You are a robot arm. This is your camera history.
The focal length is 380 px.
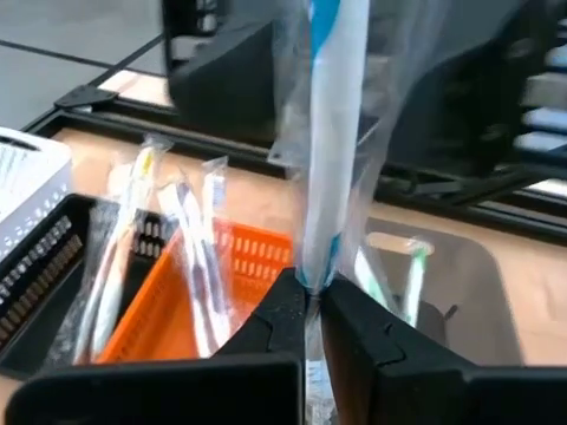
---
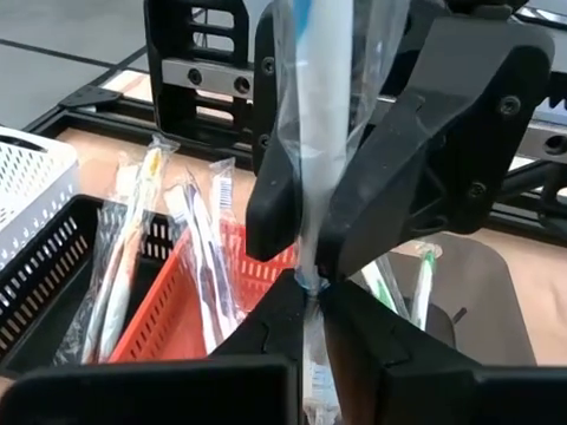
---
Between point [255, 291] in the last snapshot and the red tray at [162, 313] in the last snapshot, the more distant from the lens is point [255, 291] in the last snapshot.
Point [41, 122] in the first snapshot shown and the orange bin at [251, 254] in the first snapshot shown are 340 millimetres apart.
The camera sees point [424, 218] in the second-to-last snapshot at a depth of 440 millimetres.
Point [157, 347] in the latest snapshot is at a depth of 279 millimetres.
